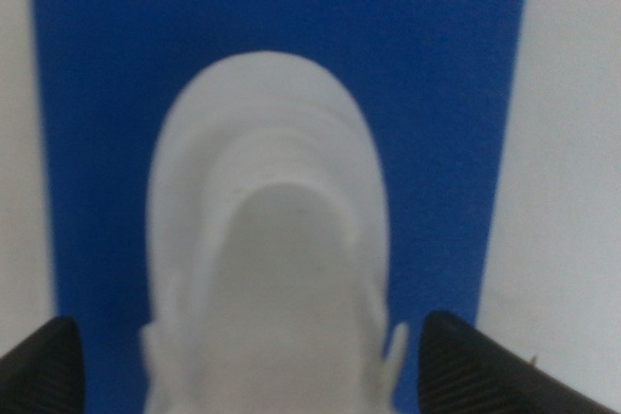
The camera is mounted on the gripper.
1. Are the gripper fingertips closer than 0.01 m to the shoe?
Nope.
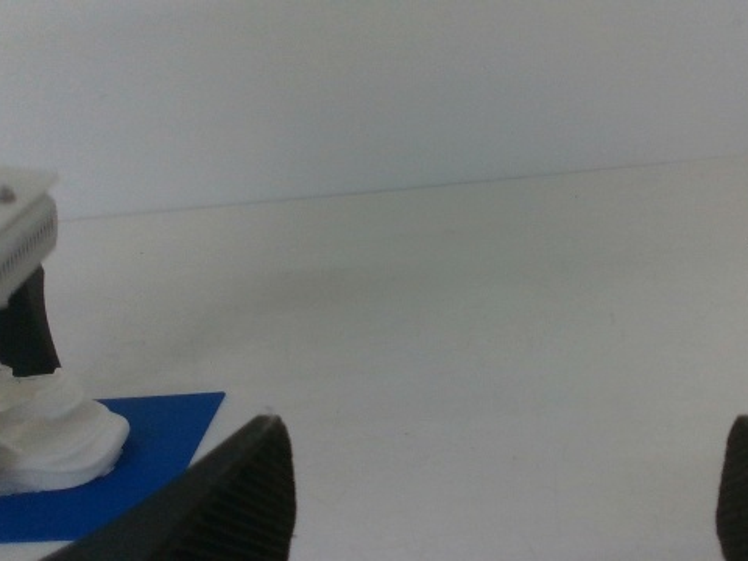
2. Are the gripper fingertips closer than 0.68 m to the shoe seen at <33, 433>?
Yep.
